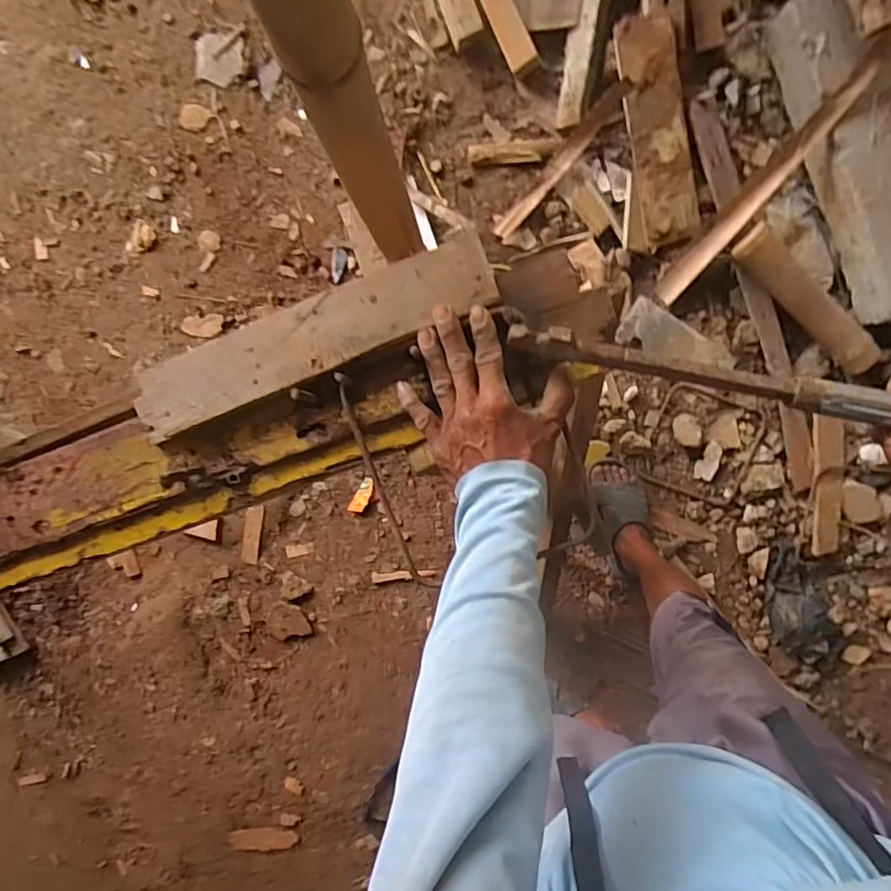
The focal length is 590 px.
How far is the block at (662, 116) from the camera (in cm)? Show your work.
Endpoints: (651, 12), (665, 248)
Actual span ≈ 45.2 cm
Span in pixels = √((665 − 651)² + (248 − 12)²) = 236 px
Depth = focal length × actual span ÷ span in pixels = 590 × 45.2 ÷ 236 = 113.0 cm
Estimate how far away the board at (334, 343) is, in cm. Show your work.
Endpoints: (135, 413), (487, 260)
Actual span ≈ 32.7 cm
Span in pixels = √((487 − 135)² + (413 − 260)²) = 384 px
Depth = focal length × actual span ÷ span in pixels = 590 × 32.7 ÷ 384 = 50.2 cm
